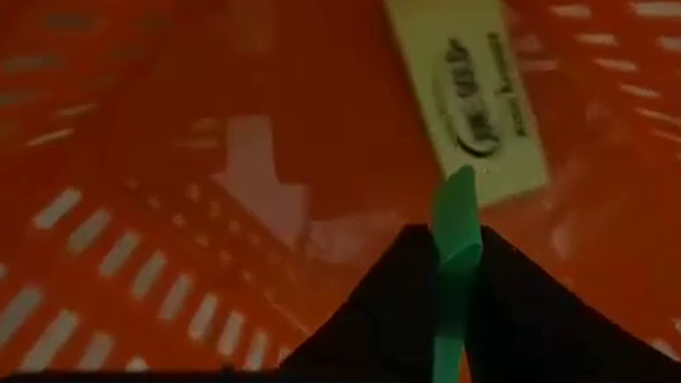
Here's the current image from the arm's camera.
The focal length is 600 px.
Give me the direct distance from the small green eraser at (454, 211) to point (380, 271). [metres] Answer in JSON.
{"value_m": 0.018}
Is the orange bin at (86, 97) more in the foreground than point (295, 278)? Answer in JSON.
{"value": true}
What's the distance to the pale yellow-green eraser at (467, 80) from the camera position? [metres] Answer in JSON.
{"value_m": 0.111}
